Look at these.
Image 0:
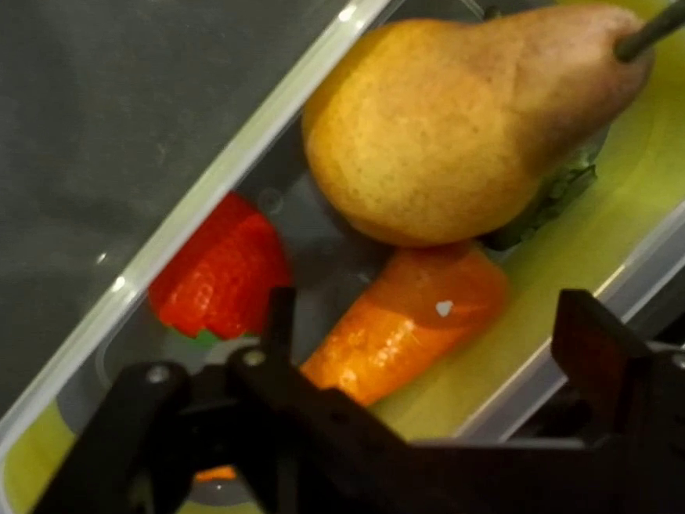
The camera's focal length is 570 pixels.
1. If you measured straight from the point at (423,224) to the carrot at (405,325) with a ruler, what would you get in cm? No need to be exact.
4cm
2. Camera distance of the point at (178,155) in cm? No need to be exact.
19cm
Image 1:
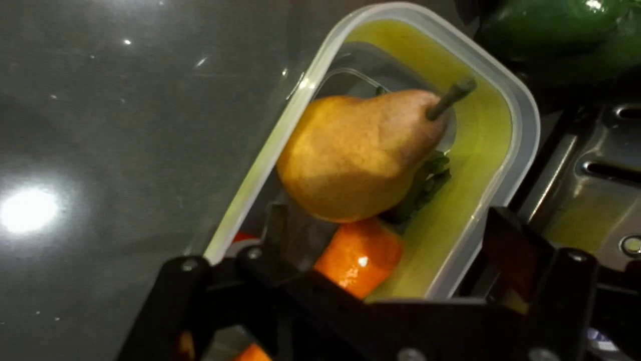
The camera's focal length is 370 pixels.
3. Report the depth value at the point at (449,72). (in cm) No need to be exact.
19cm
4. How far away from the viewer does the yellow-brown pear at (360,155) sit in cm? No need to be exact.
16cm
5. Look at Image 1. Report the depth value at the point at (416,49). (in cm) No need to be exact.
19cm
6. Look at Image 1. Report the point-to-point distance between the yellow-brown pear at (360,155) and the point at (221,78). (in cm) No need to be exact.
10cm
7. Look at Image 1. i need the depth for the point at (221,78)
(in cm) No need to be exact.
20cm
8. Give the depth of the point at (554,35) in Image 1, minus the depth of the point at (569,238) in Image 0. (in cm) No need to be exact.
-3cm
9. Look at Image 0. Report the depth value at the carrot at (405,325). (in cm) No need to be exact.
18cm
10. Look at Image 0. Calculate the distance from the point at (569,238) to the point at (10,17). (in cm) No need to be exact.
19cm
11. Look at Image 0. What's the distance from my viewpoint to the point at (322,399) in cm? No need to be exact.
10cm
